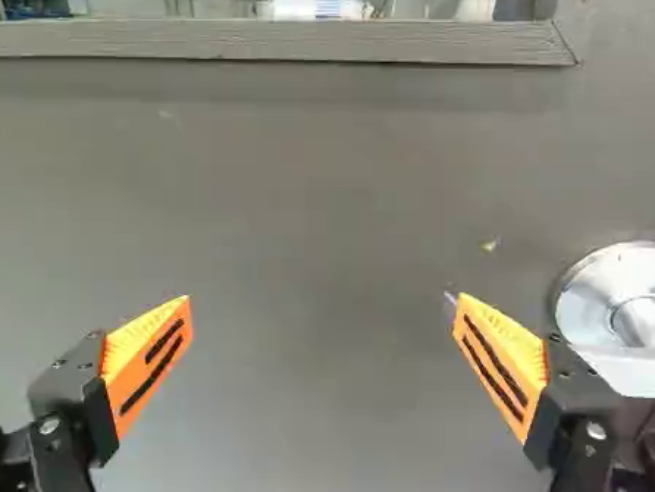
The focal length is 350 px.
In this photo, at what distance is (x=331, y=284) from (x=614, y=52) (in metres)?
0.22

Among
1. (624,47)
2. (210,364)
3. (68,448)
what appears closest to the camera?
(68,448)

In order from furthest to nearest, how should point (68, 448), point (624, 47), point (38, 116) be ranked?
point (38, 116), point (624, 47), point (68, 448)

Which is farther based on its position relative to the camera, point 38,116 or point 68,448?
point 38,116

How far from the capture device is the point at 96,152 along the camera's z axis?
0.24 m

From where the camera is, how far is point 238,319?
0.30 m

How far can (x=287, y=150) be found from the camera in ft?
0.74

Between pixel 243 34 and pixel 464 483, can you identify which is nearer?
pixel 243 34

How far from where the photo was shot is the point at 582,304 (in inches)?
9.31

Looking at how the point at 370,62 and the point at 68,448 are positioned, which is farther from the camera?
the point at 370,62

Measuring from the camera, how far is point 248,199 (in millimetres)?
245

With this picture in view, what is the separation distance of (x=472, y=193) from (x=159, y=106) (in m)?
0.21

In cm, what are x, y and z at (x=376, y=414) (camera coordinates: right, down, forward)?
(4.4, 15.2, 32.5)

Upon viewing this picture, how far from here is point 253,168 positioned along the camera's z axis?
0.23 metres

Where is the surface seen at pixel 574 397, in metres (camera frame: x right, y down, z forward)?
(0.078, 0.047, 0.114)

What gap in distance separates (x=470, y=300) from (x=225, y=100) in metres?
0.19

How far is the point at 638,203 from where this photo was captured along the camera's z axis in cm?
21.2

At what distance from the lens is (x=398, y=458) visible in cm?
34.9

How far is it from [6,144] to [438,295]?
1.137 ft

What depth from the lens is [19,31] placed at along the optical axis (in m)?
0.21

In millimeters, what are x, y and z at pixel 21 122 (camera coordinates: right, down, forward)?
(-226, -91, 241)

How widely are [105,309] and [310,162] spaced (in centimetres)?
23.8

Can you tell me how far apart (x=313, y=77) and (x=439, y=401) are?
0.28 m
